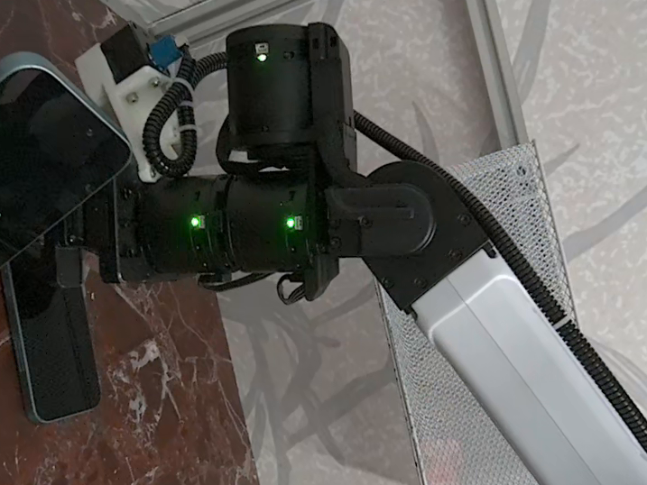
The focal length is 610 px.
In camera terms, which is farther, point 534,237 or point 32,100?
point 534,237

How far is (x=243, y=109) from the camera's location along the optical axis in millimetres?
344

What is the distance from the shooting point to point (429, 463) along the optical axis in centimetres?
58.7

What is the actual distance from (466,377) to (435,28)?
0.495 m

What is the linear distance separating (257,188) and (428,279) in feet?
0.352

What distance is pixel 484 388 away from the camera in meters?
0.326

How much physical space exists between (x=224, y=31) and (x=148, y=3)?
93 mm

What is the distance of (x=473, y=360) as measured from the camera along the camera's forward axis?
0.325 metres

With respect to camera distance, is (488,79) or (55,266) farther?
(488,79)

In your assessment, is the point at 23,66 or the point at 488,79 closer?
the point at 23,66

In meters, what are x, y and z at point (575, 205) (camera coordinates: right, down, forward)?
(0.276, -0.034, 0.689)

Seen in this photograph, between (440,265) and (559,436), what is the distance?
4.21 inches

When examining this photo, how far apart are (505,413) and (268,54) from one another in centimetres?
22.2

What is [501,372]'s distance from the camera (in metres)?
0.324

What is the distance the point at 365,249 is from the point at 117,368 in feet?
0.871

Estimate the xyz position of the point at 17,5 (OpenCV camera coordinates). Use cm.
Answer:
(-23.7, -16.8, 48.2)

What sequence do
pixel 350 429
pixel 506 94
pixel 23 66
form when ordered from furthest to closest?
pixel 350 429 → pixel 506 94 → pixel 23 66

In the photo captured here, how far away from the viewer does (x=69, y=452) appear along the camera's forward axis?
400 mm

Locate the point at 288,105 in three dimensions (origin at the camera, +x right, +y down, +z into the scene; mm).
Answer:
(-20, -68, 340)

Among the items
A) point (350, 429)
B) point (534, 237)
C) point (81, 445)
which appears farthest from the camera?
point (350, 429)

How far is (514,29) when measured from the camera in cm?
71.0

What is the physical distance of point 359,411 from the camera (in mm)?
726

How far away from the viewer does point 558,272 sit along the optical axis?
59.0 centimetres
